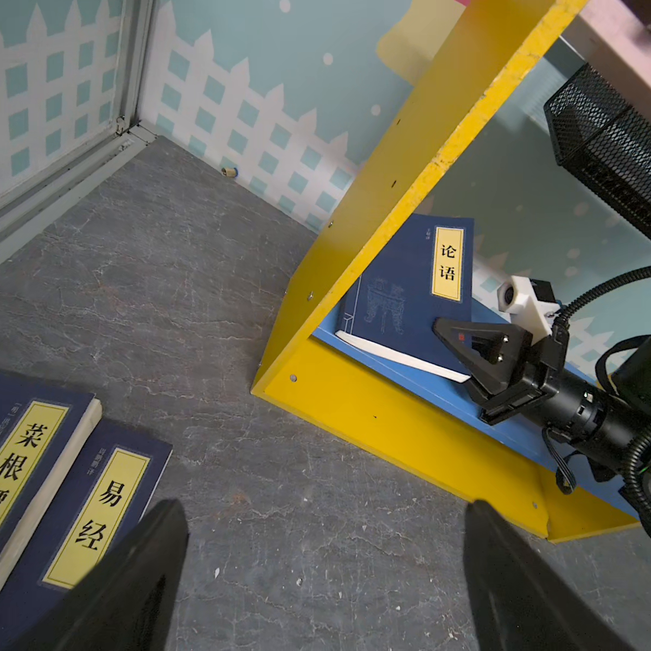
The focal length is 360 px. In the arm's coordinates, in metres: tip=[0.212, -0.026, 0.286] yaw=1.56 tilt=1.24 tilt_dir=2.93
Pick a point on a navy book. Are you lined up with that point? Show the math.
Navy book: pixel (410, 288)
Going straight down, the gripper lands at: (134, 613)
Error right in the picture ≈ 0.165 m
Error up in the picture ≈ 0.242 m
Picture right, in the arm's axes = (cos(yaw), sin(yaw)) = (cos(1.56), sin(1.56)) = (0.011, 1.000)
Picture up, in the arm's axes = (-sin(yaw), cos(yaw)) = (-1.000, 0.011)
Move = error right * picture right + error up * picture up = 0.165 * (0.011, 1.000) + 0.242 * (-1.000, 0.011) = (-0.240, 0.168) m
Target = tip + move = (0.212, -0.026) + (-0.240, 0.168) = (-0.028, 0.142) m
Distance to move = sqrt((-0.240)^2 + 0.168^2) = 0.293 m
Lined up (within 0.02 m)? 0.293 >= 0.02, so no
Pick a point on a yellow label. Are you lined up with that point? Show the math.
Yellow label: pixel (92, 532)
Going straight down, the gripper lands at: (134, 613)
Error right in the picture ≈ -0.045 m
Error up in the picture ≈ 0.044 m
Picture right, in the arm's axes = (cos(yaw), sin(yaw)) = (cos(1.56), sin(1.56)) = (0.011, 1.000)
Picture up, in the arm's axes = (-sin(yaw), cos(yaw)) = (-1.000, 0.011)
Move = error right * picture right + error up * picture up = -0.045 * (0.011, 1.000) + 0.044 * (-1.000, 0.011) = (-0.044, -0.045) m
Target = tip + move = (0.212, -0.026) + (-0.044, -0.045) = (0.168, -0.071) m
Distance to move = sqrt((-0.044)^2 + (-0.045)^2) = 0.063 m
Lined up (within 0.02 m)? 0.063 >= 0.02, so no
